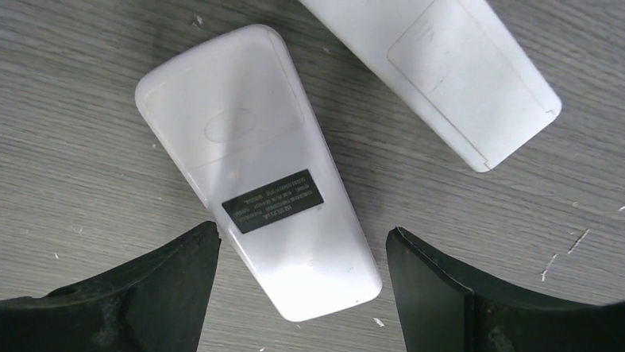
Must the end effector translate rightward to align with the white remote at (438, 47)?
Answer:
Yes.
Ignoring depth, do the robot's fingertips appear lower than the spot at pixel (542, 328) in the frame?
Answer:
No.
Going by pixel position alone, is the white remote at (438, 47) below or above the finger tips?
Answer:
Above.
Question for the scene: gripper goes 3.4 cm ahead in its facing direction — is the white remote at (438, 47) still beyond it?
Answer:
No.
